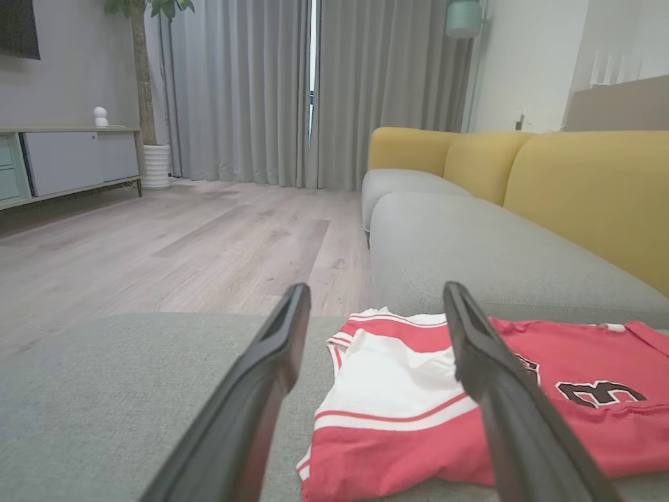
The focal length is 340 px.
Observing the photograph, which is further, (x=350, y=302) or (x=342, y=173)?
(x=342, y=173)

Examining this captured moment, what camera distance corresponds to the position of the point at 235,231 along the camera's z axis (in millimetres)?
2024

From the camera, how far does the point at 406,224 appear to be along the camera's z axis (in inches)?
38.57

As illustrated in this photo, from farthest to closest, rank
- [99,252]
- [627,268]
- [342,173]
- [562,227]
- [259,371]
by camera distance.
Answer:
[342,173] > [99,252] > [562,227] > [627,268] > [259,371]

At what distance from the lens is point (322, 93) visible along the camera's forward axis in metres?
3.418

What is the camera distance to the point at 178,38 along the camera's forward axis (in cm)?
334.9

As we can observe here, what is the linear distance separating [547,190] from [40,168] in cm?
236.5

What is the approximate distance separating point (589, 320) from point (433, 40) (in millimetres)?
3434

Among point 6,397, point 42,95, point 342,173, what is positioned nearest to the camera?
point 6,397

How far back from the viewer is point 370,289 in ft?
4.454

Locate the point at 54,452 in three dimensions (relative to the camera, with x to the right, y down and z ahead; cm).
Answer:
(-18.6, 13.4, 23.3)

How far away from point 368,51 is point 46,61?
243.5 cm

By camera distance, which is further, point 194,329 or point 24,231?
point 24,231

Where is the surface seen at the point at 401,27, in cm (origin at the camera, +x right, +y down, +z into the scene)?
(62.1, -208.9, 318.8)

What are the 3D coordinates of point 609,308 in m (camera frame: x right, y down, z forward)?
(0.492, 0.102, 0.550)

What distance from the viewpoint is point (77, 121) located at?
250.9cm

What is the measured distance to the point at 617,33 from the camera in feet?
4.782

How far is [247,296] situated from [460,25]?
2.767 meters

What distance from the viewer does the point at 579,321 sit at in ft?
1.793

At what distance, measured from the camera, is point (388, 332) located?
14.57 inches

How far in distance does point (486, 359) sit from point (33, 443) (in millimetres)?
311

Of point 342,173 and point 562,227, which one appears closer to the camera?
point 562,227

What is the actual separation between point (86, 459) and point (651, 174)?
1089 mm
